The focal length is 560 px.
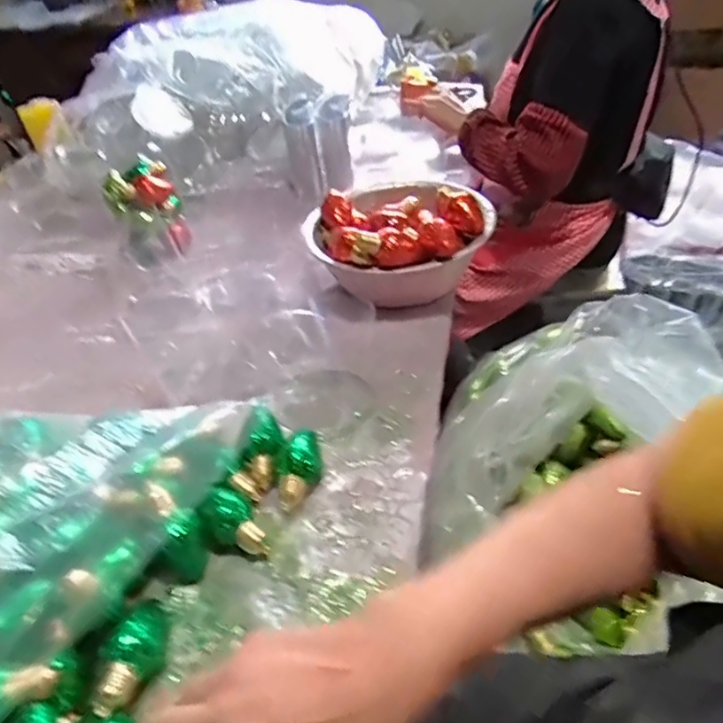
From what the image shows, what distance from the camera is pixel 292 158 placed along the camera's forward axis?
117.7 centimetres

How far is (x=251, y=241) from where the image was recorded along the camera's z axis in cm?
119.5

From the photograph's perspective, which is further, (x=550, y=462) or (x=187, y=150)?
(x=187, y=150)

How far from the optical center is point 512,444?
729 millimetres

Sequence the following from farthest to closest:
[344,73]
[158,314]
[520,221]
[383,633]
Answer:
[344,73]
[520,221]
[158,314]
[383,633]

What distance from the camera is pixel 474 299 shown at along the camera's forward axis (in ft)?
3.678

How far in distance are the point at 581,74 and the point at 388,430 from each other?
650 mm

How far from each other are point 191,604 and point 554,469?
54.3 cm

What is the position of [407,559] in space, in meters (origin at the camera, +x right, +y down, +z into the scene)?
(0.045, 0.194, 0.554)

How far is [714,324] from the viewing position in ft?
4.853

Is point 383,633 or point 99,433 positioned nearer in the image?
point 383,633

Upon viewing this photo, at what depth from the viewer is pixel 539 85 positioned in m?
0.927

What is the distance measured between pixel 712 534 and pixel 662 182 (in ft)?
3.137

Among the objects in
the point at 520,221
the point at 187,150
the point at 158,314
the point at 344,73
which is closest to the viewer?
the point at 158,314

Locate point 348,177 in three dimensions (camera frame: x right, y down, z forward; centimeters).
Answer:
(-2.7, -38.0, 116.4)

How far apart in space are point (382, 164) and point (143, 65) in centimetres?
67.5

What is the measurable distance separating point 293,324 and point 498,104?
21.93 inches

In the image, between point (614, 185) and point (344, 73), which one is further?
point (344, 73)

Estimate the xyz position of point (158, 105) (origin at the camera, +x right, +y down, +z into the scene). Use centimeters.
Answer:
(-46.2, -58.0, 128.0)

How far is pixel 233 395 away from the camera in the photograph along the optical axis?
750mm

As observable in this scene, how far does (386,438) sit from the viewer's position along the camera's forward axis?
663 millimetres

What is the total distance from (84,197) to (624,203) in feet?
3.837

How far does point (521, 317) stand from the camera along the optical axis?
4.110 ft
